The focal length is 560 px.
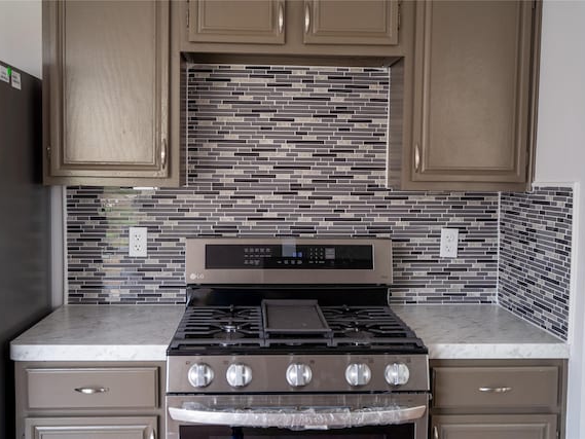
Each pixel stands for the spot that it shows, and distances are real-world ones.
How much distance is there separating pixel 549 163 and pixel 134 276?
1.66m

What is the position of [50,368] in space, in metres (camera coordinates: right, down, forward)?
(-0.76, 0.47, 1.75)

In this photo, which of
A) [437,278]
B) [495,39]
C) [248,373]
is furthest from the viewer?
[437,278]

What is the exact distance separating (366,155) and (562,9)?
2.85 ft

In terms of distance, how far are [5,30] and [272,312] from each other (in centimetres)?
151

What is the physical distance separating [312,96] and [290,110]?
0.11 metres

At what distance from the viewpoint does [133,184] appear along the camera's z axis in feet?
6.58

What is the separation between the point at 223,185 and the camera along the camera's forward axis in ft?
7.59

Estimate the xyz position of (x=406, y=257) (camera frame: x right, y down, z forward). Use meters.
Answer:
(0.49, 0.16, 2.39)

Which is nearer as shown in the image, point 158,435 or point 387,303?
point 158,435

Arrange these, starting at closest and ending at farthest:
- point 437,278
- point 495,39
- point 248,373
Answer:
point 248,373, point 495,39, point 437,278

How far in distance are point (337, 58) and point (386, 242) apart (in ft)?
2.47

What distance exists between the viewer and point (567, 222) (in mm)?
1869

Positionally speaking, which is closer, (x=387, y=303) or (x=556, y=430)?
(x=556, y=430)

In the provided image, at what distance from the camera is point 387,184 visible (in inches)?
92.3

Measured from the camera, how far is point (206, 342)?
174 cm

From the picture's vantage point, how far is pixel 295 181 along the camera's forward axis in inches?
91.8

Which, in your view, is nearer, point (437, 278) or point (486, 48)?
point (486, 48)

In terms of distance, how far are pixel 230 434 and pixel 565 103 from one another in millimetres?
1532

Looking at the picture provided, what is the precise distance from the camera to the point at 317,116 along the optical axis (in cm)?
231

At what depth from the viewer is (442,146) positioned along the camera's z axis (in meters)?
2.04

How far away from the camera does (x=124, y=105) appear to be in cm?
197

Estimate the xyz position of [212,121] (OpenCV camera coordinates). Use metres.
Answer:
(-0.33, -0.40, 2.29)
